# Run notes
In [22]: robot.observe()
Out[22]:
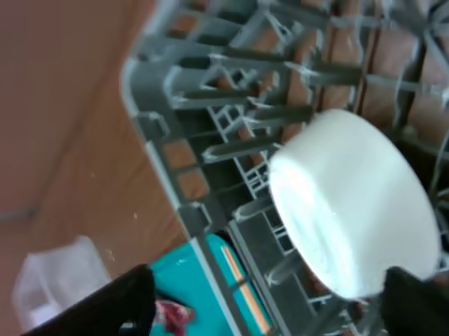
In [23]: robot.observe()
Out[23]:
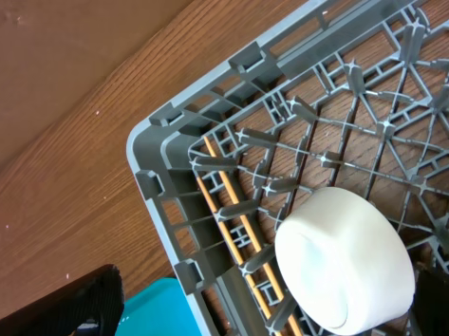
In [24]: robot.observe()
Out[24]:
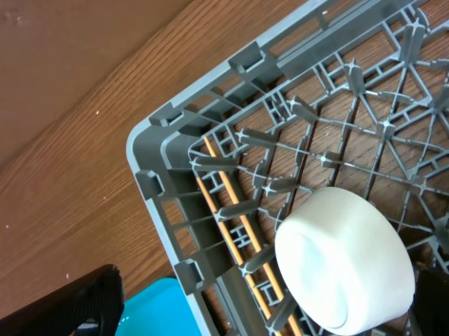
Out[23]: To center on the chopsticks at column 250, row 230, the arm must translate left.
